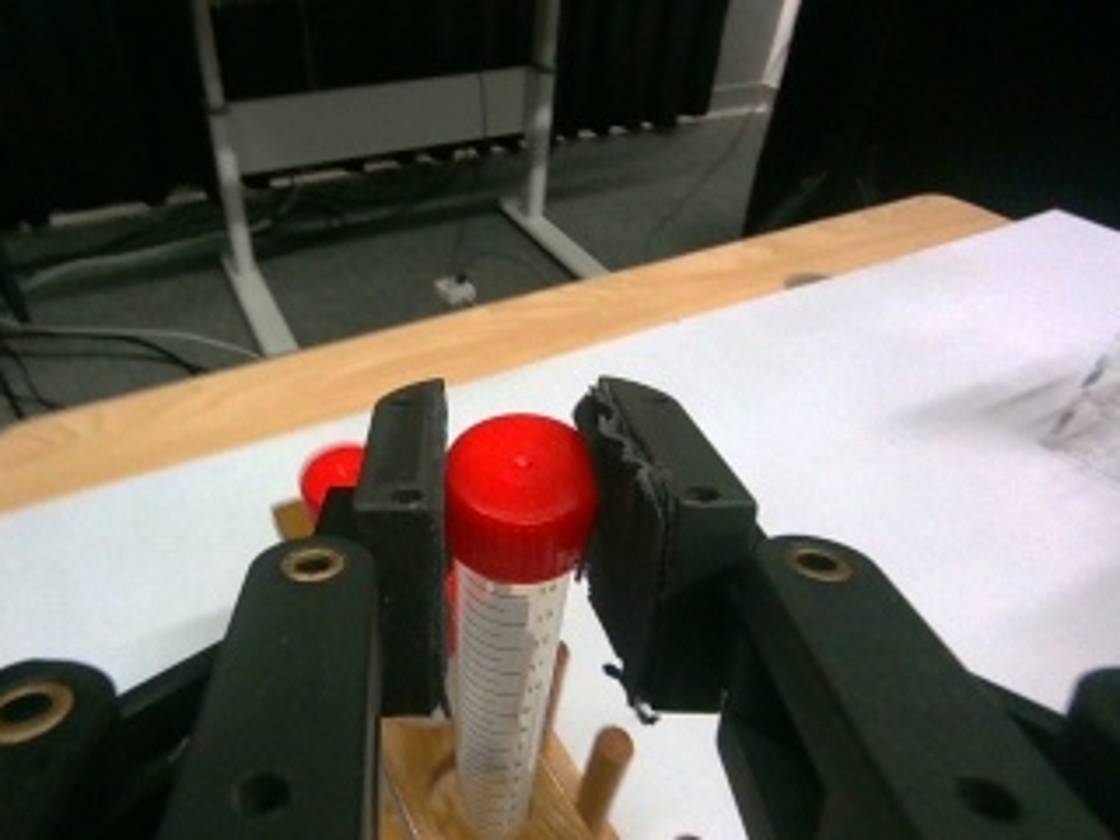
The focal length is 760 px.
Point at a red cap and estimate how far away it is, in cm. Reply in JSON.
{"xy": [523, 484], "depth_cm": 8.8}
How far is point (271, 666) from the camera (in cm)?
5.8
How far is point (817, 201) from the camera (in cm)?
151.0
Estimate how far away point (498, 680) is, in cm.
10.8
